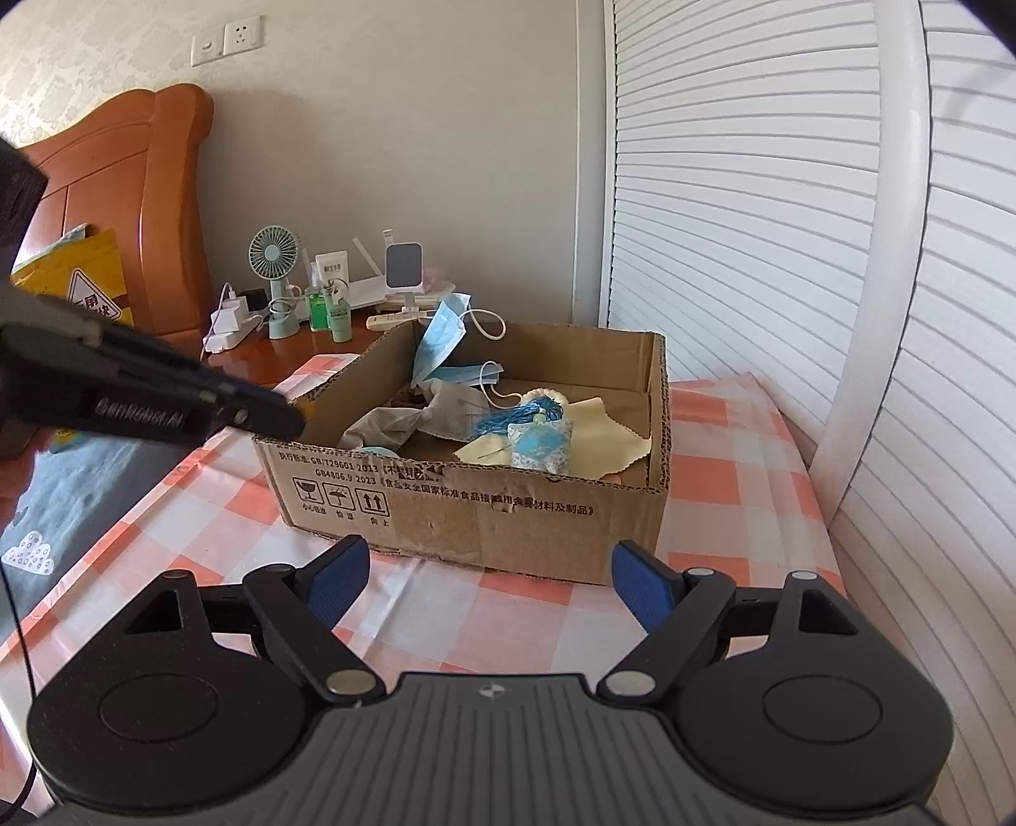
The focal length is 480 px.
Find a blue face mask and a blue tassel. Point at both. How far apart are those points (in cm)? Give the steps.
Blue face mask: pixel (446, 328), depth: about 42.4 cm
Blue tassel: pixel (520, 414), depth: about 36.5 cm
Difference across the image: about 10.4 cm
Depth difference = 42.4 - 36.5 = 5.9 cm
Distance = sqrt(difference across the image^2 + depth difference^2) = sqrt(10.4^2 + 5.9^2) = 12.0 cm
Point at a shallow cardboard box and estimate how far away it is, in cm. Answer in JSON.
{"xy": [425, 503], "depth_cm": 25.7}
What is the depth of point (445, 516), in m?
0.258
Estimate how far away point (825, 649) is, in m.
0.060
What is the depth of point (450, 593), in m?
0.266
